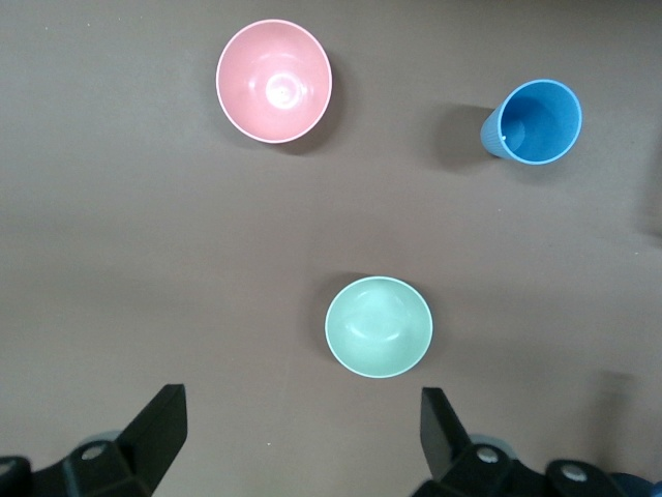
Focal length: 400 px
Give an estimate of the distance between the surface at 560,236 and the surface at 529,369. Roughly is fine.
~19 cm
depth from camera for the surface at 19,207
Roughly is fine.
~56 cm
the surface at 604,303 further than 30 cm from cam
Write 1 for yes and 0 for no.
1
Say the depth of the surface at 560,236. Roughly is fine.
~52 cm
The surface at 19,207 is how far from the surface at 612,341? Roughly is fine.
~85 cm
how far away is the surface at 444,59 from the surface at 465,202
Roughly is fine.
~18 cm
